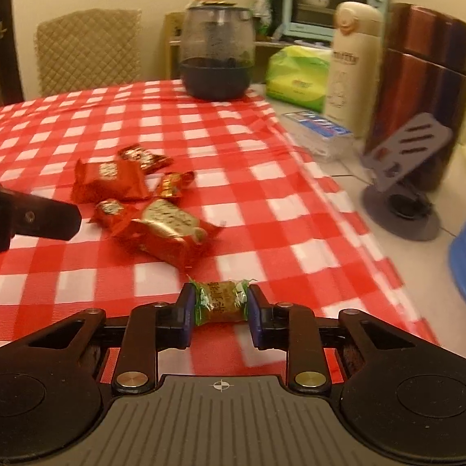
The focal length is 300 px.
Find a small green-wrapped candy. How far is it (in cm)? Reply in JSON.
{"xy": [221, 300], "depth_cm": 14.5}
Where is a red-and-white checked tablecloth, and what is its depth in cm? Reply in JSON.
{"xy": [262, 197], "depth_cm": 26.0}
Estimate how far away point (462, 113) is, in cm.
23.1
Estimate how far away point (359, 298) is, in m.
0.178
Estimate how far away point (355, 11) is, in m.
0.285
